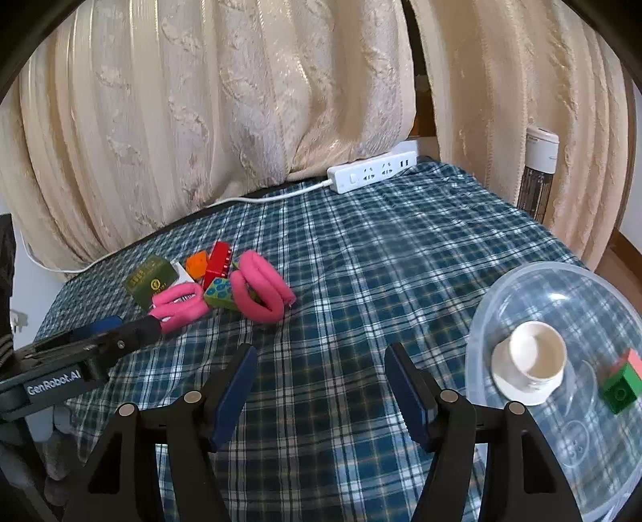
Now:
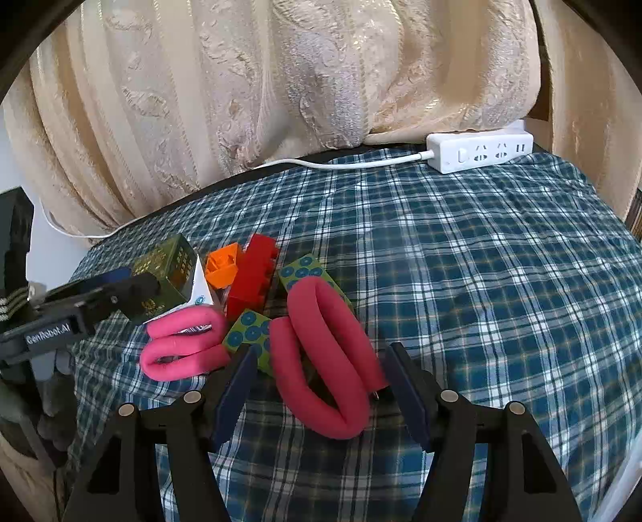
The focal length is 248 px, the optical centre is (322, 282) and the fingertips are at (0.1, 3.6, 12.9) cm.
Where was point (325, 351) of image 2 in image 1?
[259, 283]
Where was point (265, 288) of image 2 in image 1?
[225, 270]
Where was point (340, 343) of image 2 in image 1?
[267, 279]
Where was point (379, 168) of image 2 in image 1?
[296, 196]
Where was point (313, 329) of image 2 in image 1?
[253, 274]
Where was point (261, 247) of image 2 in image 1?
[220, 248]
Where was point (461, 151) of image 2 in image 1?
[351, 175]
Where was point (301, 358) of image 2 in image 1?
[248, 289]
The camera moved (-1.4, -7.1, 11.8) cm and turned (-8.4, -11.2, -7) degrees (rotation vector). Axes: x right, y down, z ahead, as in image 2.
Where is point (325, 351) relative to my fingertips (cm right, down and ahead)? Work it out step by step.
Match in image 1: (259, 283)
Lens distortion: small
Corrected for the turn = (259, 283) rotated by (8.4, 11.2, 7) degrees = (311, 242)
Shift in y = 242 − 351 = -109 px
Pixels from centre = 242 − 282 = -40 px
Depth = (focal length × move down − pixels from centre × move ahead) ÷ shift = (248 × (-7.1) − (-40) × 11.8) ÷ (-109) = (-1760.8 − (-472)) ÷ (-109) = -1288.8 ÷ (-109) = 11.8 cm
Right of the camera = (x − centre x) × depth ÷ focal length = (325 − 322) × 11.8 ÷ 248 = 0.1 cm
Down from the camera = (y − centre y) × depth ÷ focal length = (351 − 282) × 11.8 ÷ 248 = 3.3 cm
From the fingertips = (right, down, depth) − fingertips = (0.1, 3.3, 11.8) − (0.1, 3.6, 12.9) = (0.0, -0.3, -1.1) cm
Would the fingertips close on that exact spot? yes
